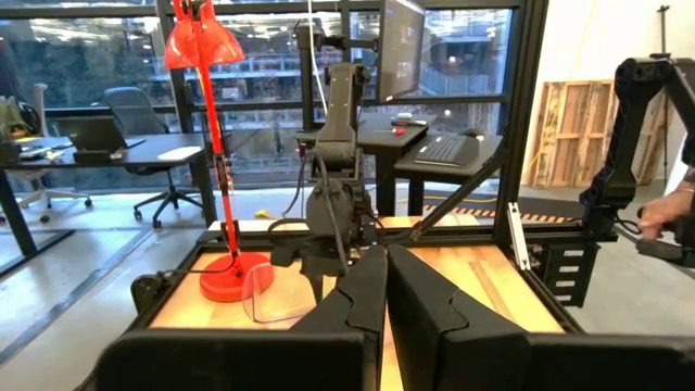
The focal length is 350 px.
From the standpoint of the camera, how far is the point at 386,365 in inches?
20.78

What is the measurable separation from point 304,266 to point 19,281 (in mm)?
2561

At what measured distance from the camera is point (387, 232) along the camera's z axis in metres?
0.892

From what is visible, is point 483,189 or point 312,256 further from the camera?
point 483,189

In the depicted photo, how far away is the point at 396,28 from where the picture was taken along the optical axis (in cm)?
128.9

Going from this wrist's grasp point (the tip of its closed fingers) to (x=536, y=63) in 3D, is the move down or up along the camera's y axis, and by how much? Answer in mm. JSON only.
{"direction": "up", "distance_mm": 289}

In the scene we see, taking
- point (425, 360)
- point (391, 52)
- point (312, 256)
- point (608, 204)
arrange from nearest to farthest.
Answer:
point (425, 360)
point (312, 256)
point (608, 204)
point (391, 52)

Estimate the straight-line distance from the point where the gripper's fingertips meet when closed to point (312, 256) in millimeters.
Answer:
425

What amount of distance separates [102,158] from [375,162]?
4.965 ft

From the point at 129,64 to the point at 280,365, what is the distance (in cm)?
398.3

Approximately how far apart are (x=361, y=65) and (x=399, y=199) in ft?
2.688

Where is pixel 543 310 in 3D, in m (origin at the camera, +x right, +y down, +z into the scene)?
(0.351, 0.202, 0.635)

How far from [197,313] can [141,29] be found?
343.2cm

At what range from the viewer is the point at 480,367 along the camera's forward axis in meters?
0.044

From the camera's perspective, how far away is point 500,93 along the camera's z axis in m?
3.437

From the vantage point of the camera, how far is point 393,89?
4.534ft

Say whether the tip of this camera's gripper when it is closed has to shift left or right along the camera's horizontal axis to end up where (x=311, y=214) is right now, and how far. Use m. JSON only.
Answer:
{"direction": "left", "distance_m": 0.065}

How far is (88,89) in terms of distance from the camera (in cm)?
326.7

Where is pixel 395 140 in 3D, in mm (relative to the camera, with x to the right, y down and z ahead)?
(166, -215, 1297)

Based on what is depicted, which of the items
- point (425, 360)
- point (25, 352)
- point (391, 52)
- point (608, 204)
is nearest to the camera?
point (425, 360)

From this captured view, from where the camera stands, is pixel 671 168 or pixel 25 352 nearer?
pixel 25 352

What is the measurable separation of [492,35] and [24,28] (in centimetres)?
424.3

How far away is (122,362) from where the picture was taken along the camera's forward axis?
0.036 meters

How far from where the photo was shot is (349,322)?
6.0 cm

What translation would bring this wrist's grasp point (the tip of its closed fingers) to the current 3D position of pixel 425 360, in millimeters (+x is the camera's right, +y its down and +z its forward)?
(4, 11, -44)

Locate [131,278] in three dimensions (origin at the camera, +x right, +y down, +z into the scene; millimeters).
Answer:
(-1347, 490, 2146)

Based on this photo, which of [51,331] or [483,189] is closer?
[483,189]
